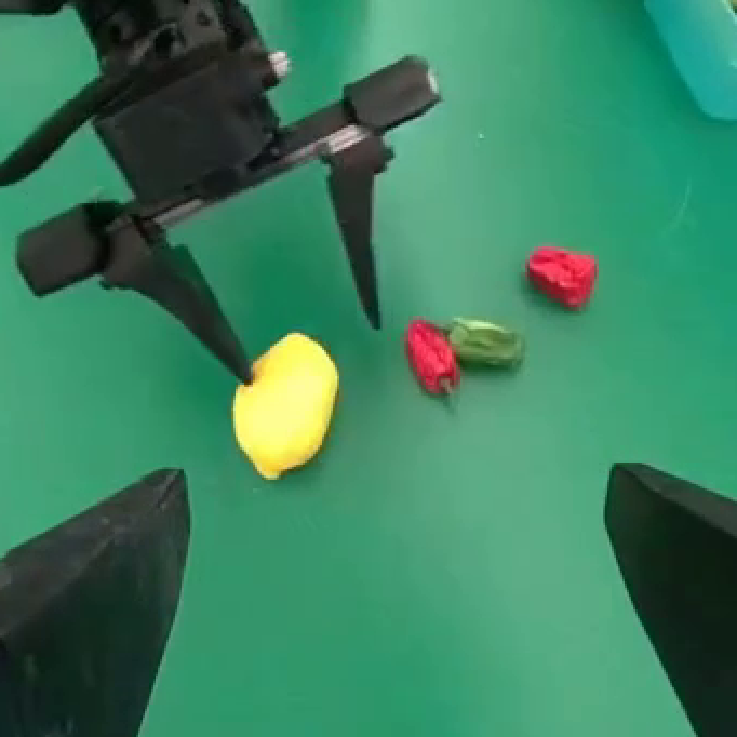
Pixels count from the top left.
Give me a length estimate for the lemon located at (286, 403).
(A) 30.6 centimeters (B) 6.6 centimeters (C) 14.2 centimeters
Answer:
(B)
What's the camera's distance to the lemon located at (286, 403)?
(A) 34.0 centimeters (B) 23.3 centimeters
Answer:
(A)
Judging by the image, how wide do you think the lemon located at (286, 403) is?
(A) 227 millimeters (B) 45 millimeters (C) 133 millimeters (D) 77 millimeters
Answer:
(B)
